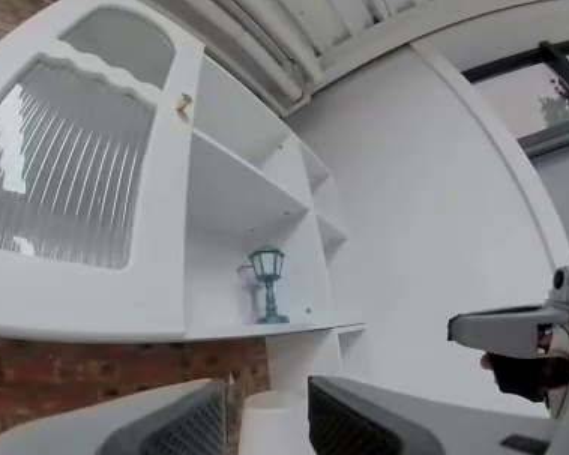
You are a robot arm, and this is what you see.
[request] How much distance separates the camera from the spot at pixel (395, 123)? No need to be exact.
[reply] approx. 112 cm
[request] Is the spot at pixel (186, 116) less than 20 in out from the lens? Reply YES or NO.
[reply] YES
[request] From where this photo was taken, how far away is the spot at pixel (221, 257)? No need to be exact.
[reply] approx. 62 cm
